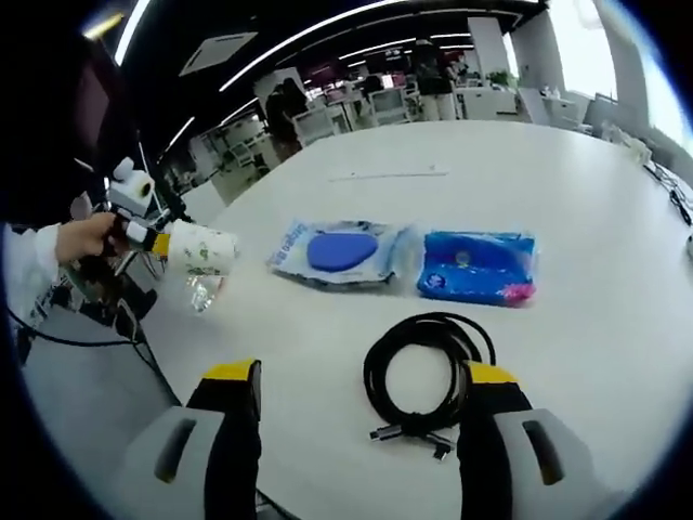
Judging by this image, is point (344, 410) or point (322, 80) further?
point (322, 80)

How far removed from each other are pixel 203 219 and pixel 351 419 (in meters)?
2.241

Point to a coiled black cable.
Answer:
(431,323)

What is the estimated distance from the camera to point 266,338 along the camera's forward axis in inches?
10.16

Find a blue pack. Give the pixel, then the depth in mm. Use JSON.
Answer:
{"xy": [476, 269], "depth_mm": 229}

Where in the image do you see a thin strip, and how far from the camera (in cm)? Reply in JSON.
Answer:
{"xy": [390, 174], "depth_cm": 48.9}

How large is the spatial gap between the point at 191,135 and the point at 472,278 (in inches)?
250.14

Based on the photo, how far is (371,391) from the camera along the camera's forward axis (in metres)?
0.175

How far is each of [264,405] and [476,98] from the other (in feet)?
10.440

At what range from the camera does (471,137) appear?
0.574 metres

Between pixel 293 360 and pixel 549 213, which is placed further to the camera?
pixel 549 213

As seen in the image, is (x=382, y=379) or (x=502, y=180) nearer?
(x=382, y=379)

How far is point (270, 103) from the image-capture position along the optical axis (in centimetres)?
263.8

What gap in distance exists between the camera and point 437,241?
239 millimetres

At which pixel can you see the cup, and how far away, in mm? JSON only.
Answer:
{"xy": [201, 249], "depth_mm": 217}

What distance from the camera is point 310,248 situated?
348 mm

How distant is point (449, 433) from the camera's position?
0.436 feet

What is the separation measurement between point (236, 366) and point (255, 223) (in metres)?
0.498

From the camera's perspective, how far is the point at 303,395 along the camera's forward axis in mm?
193

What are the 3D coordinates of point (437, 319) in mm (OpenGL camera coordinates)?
(79, -53, -208)

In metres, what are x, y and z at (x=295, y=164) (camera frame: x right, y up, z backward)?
(-0.252, 0.410, -0.850)

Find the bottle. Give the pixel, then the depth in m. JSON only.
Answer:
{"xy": [201, 290], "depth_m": 0.332}
